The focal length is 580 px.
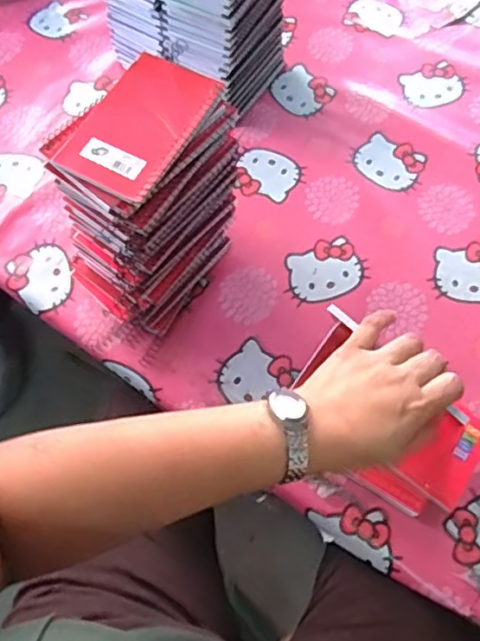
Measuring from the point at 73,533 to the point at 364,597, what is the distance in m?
0.325

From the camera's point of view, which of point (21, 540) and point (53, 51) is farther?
point (53, 51)

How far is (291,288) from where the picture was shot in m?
0.632

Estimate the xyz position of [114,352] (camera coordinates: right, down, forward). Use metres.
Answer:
(-0.129, 0.032, 0.602)

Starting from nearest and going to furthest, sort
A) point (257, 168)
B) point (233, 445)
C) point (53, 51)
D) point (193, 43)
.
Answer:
point (233, 445) → point (193, 43) → point (257, 168) → point (53, 51)

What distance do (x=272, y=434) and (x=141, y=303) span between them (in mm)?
209

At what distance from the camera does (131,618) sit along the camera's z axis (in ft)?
1.720

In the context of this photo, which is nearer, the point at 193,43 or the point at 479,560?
the point at 479,560

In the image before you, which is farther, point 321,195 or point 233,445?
point 321,195

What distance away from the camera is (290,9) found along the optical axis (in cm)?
79.4

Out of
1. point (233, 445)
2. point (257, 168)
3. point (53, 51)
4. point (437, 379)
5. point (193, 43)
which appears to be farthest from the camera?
point (53, 51)

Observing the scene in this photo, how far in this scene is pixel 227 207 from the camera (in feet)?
1.865

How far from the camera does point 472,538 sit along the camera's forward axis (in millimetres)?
537

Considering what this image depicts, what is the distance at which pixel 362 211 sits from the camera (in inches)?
26.30

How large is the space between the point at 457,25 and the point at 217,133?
0.517 m

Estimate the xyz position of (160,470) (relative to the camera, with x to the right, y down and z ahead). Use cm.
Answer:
(-5.0, 9.2, 37.2)

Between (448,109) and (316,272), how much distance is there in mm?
300

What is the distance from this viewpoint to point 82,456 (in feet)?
1.182

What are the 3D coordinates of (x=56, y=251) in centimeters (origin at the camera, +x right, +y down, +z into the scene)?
(-20.6, -7.8, 64.4)

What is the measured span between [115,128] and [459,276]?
40.0 cm

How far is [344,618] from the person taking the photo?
0.563m

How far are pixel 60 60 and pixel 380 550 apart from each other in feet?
2.286

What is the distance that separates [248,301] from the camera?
2.051 ft
